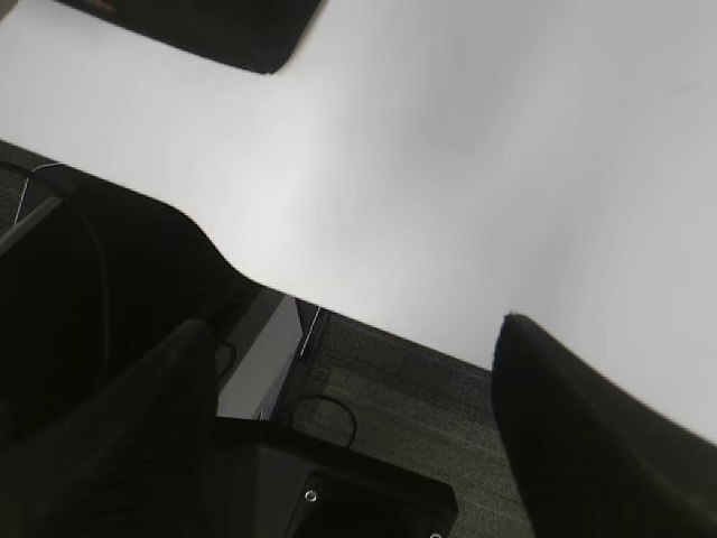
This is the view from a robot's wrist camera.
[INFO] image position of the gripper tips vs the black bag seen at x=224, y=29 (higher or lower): lower
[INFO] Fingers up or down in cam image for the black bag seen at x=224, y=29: up
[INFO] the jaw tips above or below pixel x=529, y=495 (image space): above
